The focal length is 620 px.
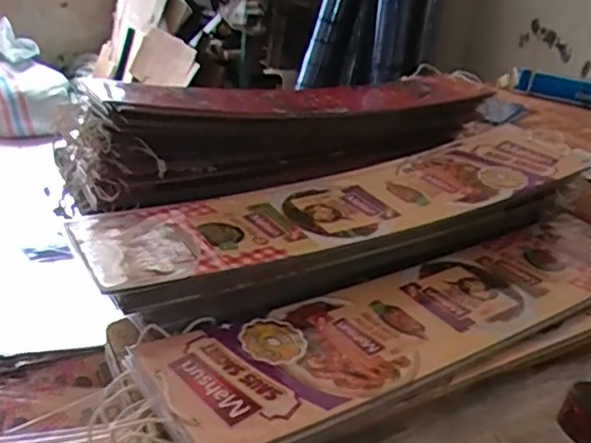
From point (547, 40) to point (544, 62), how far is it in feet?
0.247

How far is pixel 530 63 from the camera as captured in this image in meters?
2.148

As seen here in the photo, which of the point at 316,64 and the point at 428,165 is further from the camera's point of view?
the point at 316,64

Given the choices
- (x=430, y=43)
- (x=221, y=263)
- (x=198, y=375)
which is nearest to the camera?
(x=198, y=375)

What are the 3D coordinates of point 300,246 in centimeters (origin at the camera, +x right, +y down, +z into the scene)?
(0.5, 2.3, 54.8)

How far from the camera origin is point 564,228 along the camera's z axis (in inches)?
29.45

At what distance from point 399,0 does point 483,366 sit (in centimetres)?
195.7

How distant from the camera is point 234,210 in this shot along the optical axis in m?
0.593

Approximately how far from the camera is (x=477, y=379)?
50.8cm

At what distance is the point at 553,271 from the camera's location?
2.130 ft

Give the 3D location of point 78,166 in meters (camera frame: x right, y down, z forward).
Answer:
(-0.242, -0.061, 0.690)

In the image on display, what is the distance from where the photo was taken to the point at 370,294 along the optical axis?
57.6 centimetres

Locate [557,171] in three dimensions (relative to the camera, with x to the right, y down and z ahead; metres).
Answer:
(0.301, -0.057, 0.710)

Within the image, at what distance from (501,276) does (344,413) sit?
272 millimetres

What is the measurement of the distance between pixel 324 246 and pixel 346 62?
1.984 m

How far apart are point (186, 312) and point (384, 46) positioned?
191.2cm

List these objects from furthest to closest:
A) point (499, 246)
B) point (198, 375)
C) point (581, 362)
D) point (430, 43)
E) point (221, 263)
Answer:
point (430, 43) > point (499, 246) > point (581, 362) > point (221, 263) > point (198, 375)

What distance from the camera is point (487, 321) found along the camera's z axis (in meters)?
0.558

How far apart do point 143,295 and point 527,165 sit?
0.486 m

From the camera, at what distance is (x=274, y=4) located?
244.2 centimetres

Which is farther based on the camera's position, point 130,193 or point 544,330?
point 130,193

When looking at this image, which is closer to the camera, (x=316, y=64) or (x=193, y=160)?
(x=193, y=160)

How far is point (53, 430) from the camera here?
1518mm
